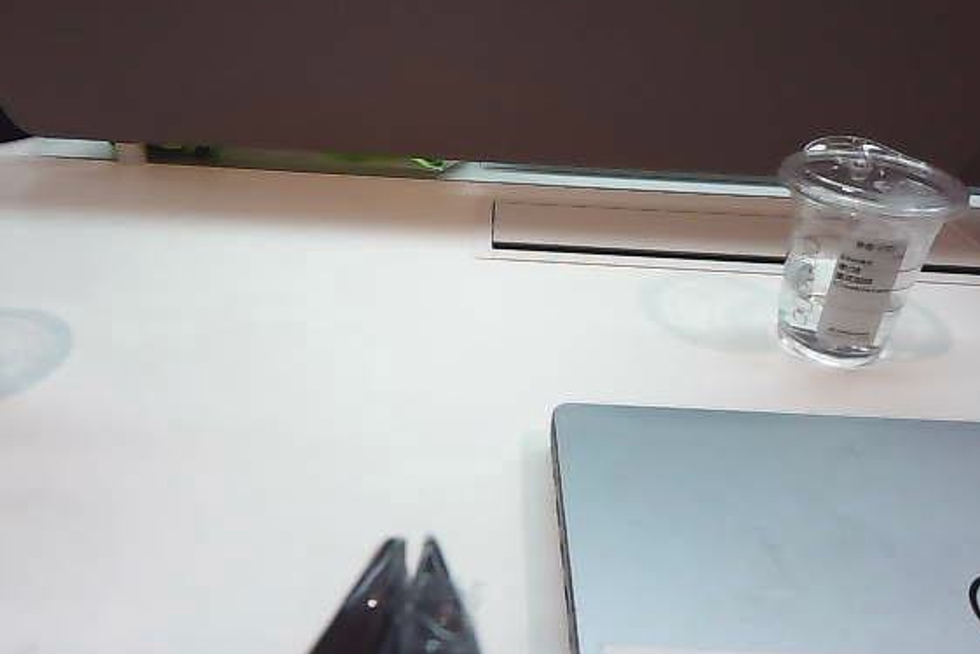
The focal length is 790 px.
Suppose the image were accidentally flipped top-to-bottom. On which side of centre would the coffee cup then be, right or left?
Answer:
right
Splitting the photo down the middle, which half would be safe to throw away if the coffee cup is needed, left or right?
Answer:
left
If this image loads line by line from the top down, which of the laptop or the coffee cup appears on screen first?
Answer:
the coffee cup
